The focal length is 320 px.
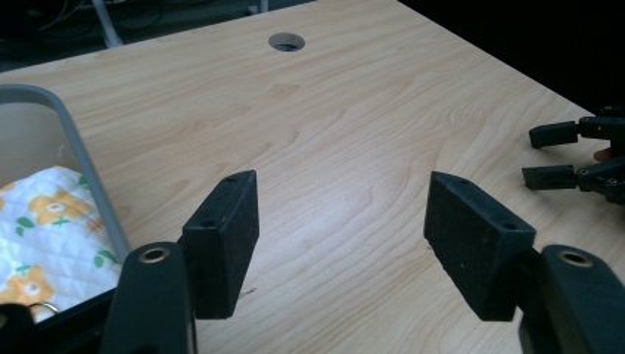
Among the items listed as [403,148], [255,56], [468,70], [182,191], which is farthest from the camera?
[468,70]

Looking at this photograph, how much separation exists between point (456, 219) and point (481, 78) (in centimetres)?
41.6

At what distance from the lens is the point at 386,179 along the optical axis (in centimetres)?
30.2

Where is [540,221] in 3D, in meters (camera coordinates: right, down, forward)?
(0.207, 0.041, 0.289)

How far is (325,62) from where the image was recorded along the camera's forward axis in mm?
412

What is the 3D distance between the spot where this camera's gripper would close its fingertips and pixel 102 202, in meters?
0.122

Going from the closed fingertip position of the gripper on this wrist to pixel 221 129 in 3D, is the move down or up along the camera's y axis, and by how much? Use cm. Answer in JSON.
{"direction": "up", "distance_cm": 5.6}

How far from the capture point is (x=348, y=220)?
0.884ft

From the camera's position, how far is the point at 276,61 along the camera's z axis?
403 millimetres

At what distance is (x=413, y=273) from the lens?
0.809 ft

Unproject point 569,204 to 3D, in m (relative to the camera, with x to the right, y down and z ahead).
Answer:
(0.248, 0.026, 0.306)

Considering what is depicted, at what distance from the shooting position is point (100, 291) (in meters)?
0.179

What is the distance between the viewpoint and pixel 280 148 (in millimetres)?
312

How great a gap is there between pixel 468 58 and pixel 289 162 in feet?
1.080

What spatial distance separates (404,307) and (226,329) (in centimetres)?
12.5

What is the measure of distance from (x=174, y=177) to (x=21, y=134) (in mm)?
104

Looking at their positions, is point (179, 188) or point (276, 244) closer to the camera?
point (276, 244)

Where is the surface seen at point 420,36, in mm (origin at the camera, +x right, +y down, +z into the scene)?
(164, -214, 482)

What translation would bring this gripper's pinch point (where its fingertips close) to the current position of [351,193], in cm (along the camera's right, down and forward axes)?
(2.5, 0.7, 17.4)

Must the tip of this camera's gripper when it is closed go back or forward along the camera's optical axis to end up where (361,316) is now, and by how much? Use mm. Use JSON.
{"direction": "forward", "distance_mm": 109}

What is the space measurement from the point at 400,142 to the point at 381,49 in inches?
7.14

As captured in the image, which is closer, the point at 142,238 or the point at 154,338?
the point at 154,338

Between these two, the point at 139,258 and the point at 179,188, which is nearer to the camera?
the point at 139,258

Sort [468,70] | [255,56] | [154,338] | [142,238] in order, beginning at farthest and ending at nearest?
1. [468,70]
2. [255,56]
3. [142,238]
4. [154,338]

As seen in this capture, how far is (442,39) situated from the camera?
485mm

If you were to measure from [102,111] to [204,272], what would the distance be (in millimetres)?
321

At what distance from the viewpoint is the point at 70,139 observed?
18.0cm
